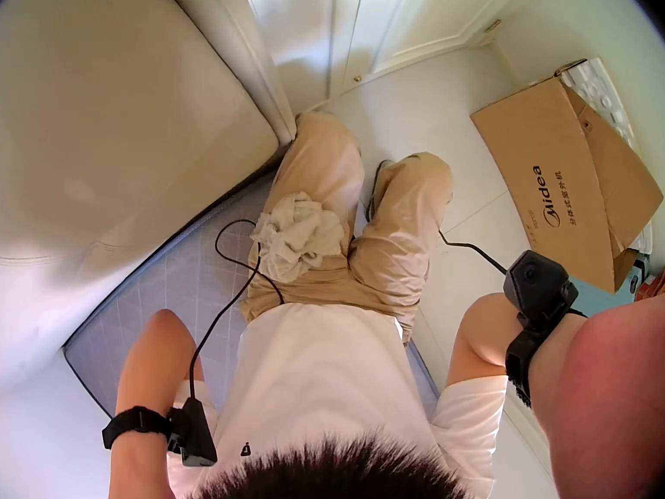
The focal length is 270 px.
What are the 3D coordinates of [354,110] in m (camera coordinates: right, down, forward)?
(0.097, -0.572, 0.988)

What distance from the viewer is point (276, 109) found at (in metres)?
0.358

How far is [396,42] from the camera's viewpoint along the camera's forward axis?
2.118 feet

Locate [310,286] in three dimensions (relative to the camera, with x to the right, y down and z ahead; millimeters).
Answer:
(-46, 76, 549)

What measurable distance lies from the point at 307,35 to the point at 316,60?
0.134 meters

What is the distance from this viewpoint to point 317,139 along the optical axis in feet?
1.565

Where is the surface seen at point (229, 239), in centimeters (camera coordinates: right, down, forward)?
(-26.3, -2.6, 65.0)

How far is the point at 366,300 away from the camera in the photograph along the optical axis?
0.564 metres

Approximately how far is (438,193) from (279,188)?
330 mm

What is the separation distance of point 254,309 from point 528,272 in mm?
530

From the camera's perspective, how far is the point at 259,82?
0.266m

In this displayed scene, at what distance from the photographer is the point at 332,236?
1.711 feet

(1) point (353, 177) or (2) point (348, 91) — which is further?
(2) point (348, 91)

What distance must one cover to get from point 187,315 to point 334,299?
1.513ft

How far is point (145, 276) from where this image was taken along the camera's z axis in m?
0.647

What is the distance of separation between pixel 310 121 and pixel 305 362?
44.4cm

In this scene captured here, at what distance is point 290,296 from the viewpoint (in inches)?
21.30

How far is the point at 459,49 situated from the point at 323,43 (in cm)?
69.3

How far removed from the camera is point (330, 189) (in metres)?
0.508
